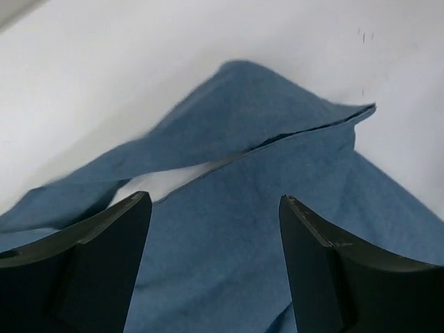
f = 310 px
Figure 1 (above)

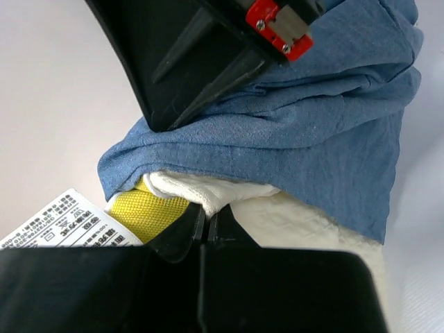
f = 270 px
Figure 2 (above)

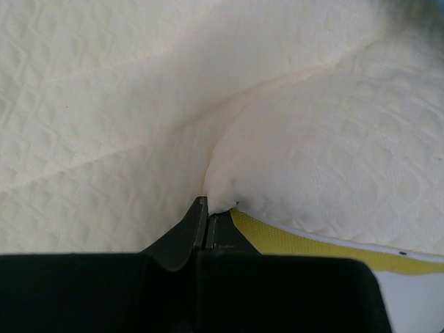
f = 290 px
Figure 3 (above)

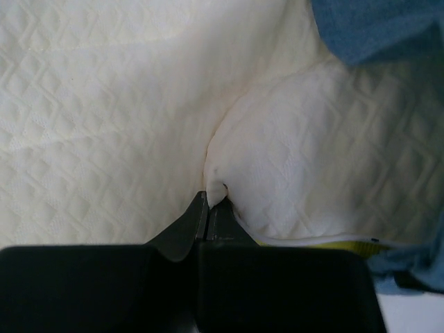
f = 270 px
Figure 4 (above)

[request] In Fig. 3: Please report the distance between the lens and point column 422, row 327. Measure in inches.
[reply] 14.2 in
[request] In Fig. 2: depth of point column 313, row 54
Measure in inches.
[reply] 6.4 in
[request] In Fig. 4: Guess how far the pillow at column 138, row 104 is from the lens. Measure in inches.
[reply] 7.0 in
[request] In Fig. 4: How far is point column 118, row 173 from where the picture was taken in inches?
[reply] 6.9 in
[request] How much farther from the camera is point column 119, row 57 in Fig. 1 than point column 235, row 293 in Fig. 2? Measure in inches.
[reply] 14.0 in
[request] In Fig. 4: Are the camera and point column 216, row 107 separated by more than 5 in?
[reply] yes
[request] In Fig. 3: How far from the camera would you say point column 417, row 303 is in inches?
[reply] 14.1 in
